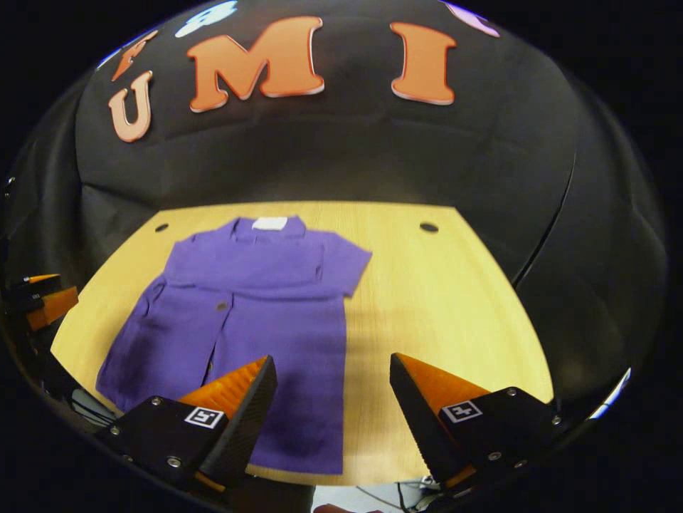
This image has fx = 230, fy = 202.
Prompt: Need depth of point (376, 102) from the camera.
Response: It's 407 mm away.

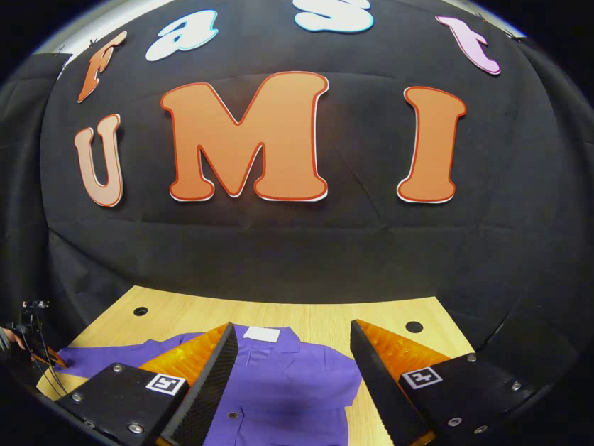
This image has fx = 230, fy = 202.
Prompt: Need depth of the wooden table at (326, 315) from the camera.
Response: It's 605 mm away.

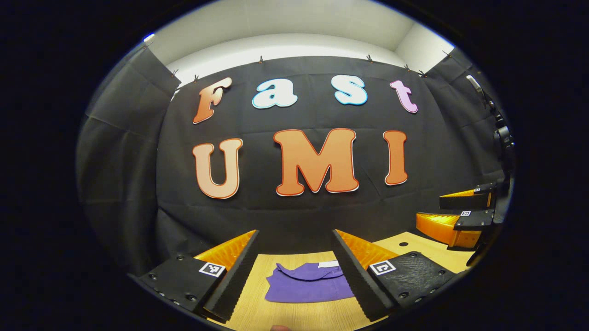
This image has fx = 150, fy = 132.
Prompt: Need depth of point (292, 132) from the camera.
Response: It's 651 mm away.

